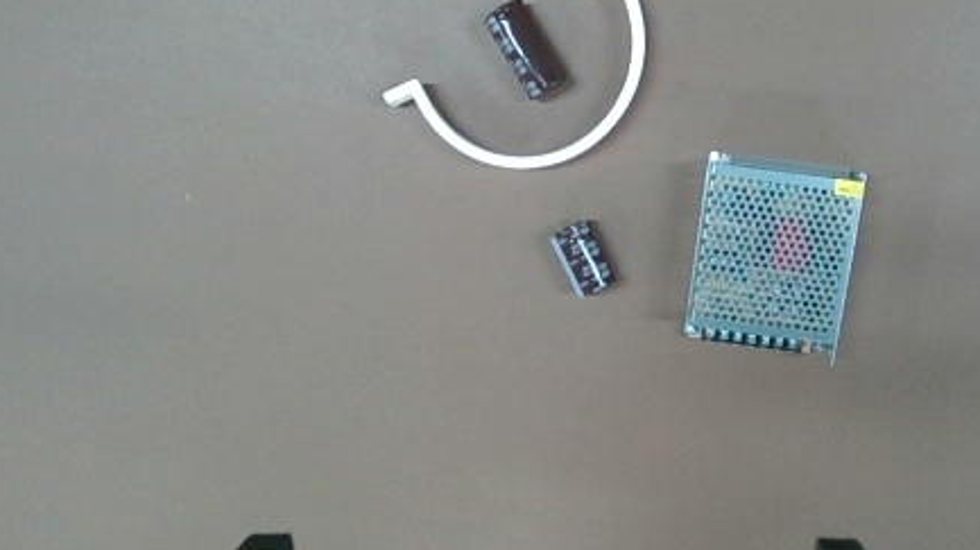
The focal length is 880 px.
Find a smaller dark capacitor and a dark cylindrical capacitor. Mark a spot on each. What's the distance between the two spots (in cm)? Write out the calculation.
Smaller dark capacitor: pixel (573, 243), depth ≈ 59.5 cm
Dark cylindrical capacitor: pixel (535, 62), depth ≈ 57.1 cm
Gap in the image plane ≈ 12.0 cm
Depth gap = 59.5 − 57.1 = 2.4 cm
Total distance = √(gap in the image plane² + depth gap²) = √(12.0² + 2.4²) = 12.2 cm
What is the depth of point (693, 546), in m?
0.651
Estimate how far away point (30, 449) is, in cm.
66.2
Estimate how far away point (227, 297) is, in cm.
63.5
